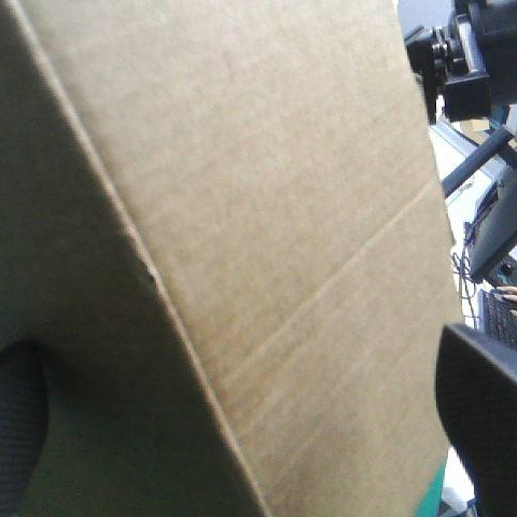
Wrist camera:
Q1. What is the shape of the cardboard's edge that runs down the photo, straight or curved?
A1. Mostly straight

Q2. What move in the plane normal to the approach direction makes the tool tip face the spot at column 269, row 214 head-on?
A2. 0.7 cm right; 3.2 cm up

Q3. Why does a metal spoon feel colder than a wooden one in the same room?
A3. Metal conducts heat away from your hand faster than wood does.

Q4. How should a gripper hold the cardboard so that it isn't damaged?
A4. Gently, without crushing it

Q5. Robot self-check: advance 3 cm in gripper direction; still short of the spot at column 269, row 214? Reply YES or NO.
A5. NO

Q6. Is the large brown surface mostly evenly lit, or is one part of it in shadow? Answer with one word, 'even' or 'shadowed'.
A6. Shadowed

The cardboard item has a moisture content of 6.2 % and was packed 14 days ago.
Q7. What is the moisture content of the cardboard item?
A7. 6.2 %

